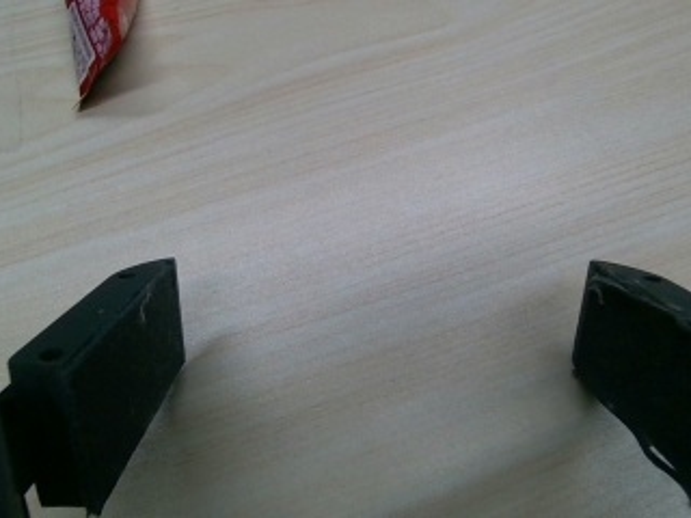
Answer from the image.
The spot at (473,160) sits 5 inches from the camera.
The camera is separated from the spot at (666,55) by 6 inches.
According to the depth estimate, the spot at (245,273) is 5 inches from the camera.
